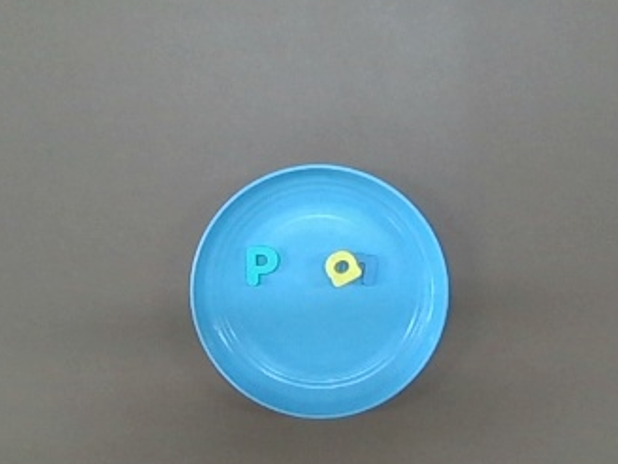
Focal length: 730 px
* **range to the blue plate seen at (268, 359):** 57.8 centimetres
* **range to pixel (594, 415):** 58.4 centimetres
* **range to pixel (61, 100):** 57.3 centimetres
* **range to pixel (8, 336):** 59.5 centimetres
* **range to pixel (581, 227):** 56.9 centimetres
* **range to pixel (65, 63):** 56.9 centimetres
